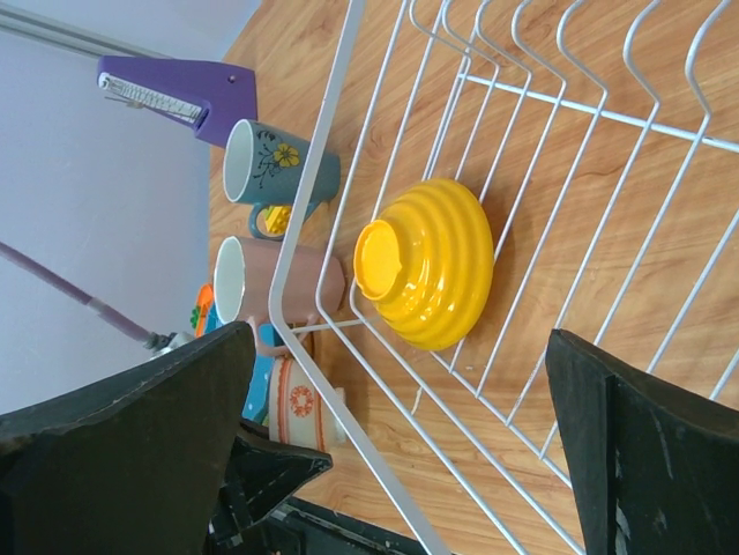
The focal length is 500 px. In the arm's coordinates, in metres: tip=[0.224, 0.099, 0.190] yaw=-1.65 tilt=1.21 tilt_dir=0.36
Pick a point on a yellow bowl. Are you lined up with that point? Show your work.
Yellow bowl: pixel (424, 249)
Where the gripper would land if lowered straight down: (662, 336)
Gap right in the picture ≈ -0.120 m
Gap up in the picture ≈ 0.058 m
Picture right, in the arm's axes = (cos(yaw), sin(yaw)) = (cos(-1.65), sin(-1.65)) = (-0.079, -0.997)
Picture up, in the arm's axes = (-sin(yaw), cos(yaw)) = (0.997, -0.079)
Move = gap right × picture right + gap up × picture up = -0.120 × (-0.079, -0.997) + 0.058 × (0.997, -0.079) = (0.067, 0.115) m
Goal = tip + move = (0.224, 0.099) + (0.067, 0.115) = (0.291, 0.214) m
Length of the move = √(0.067² + 0.115²) = 0.133 m
Lined up (within 0.02 m)? 0.133 ≥ 0.02, so no
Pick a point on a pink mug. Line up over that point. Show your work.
Pink mug: pixel (247, 254)
Where the gripper would land if lowered straight down: (662, 336)
Gap right in the picture ≈ -0.309 m
Gap up in the picture ≈ 0.075 m
Picture right, in the arm's axes = (cos(yaw), sin(yaw)) = (cos(-1.65), sin(-1.65)) = (-0.079, -0.997)
Picture up, in the arm's axes = (-sin(yaw), cos(yaw)) = (0.997, -0.079)
Move = gap right × picture right + gap up × picture up = -0.309 × (-0.079, -0.997) + 0.075 × (0.997, -0.079) = (0.099, 0.302) m
Goal = tip + move = (0.224, 0.099) + (0.099, 0.302) = (0.323, 0.401) m
Length of the move = √(0.099² + 0.302²) = 0.318 m
Lined up before moving (within 0.02 m)? 0.318 ≥ 0.02, so no
